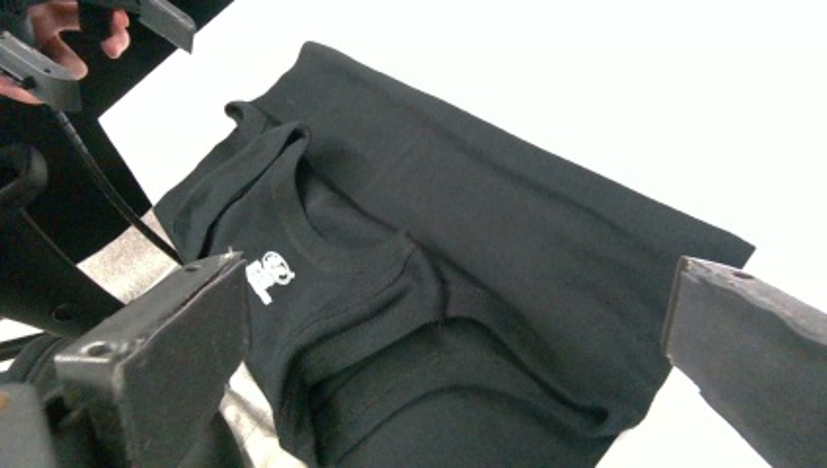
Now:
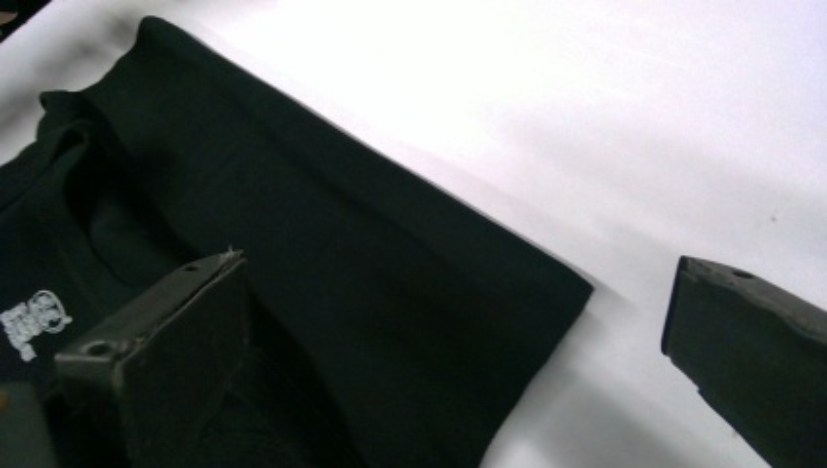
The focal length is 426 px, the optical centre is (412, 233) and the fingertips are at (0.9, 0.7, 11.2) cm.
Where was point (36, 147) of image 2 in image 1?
[261, 141]
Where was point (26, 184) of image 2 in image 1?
[261, 169]
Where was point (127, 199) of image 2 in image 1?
[324, 185]
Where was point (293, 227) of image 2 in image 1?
[477, 206]
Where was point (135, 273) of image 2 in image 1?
[345, 241]
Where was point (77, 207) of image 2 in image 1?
[299, 188]
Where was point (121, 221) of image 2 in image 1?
[330, 200]
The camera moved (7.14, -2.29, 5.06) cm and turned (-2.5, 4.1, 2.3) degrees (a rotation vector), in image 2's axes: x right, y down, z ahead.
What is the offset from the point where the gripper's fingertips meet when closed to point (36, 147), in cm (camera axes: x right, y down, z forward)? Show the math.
Same point in image 1: (261, 141)
Lens distortion: small
Corrected for the turn = (261, 141) rotated by (2.5, -4.1, -2.3) degrees = (220, 125)
Parallax in x = 220 − 36 = 184 px
Pixels from centre = 220 − 412 = -192 px
Depth = (focal length × move right − pixels from centre × move ahead) / parallax = (426 × 7.14 − (-192) × 5.06) / 184 = (3041.64 − (-971.52)) / 184 = 4013.16 / 184 = 21.8 cm
Right of the camera ≈ -19.5 cm
Down from the camera ≈ -4.5 cm
From the fingertips = (right, down, depth) − fingertips = (-19.5, -4.5, 21.8) − (0.9, 0.7, 11.2) = (-20.4, -5.2, 10.6) cm
Between the fingers? no
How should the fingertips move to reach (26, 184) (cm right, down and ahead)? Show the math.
Same point in image 1: (261, 169)
Lens distortion: small
Corrected for the turn = (261, 169) rotated by (2.5, -4.1, -2.3) degrees = (222, 155)
Parallax in x = 222 − 26 = 196 px
Pixels from centre = 222 − 412 = -190 px
Depth = (focal length × move right − pixels from centre × move ahead) / parallax = (426 × 7.14 − (-190) × 5.06) / 196 = (3041.64 − (-961.4)) / 196 = 4003.04 / 196 = 20.4 cm
Right of the camera ≈ -18.7 cm
Down from the camera ≈ -2.4 cm
From the fingertips = (right, down, depth) − fingertips = (-18.7, -2.4, 20.4) − (0.9, 0.7, 11.2) = (-19.6, -3.1, 9.2) cm
Between the fingers? no
